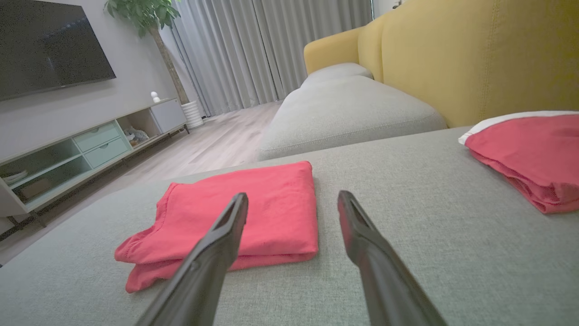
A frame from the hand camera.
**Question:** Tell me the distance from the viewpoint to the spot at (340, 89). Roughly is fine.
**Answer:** From the lens, the spot at (340, 89) is about 99 centimeters away.

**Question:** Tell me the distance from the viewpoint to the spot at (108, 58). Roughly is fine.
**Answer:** From the lens, the spot at (108, 58) is about 237 centimeters away.

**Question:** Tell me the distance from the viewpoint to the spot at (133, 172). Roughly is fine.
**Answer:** From the lens, the spot at (133, 172) is about 207 centimeters away.

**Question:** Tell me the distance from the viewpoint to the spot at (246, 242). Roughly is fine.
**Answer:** From the lens, the spot at (246, 242) is about 21 centimeters away.

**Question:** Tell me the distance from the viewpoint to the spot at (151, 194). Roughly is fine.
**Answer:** From the lens, the spot at (151, 194) is about 46 centimeters away.

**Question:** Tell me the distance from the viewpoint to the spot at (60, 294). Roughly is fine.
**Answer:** From the lens, the spot at (60, 294) is about 26 centimeters away.

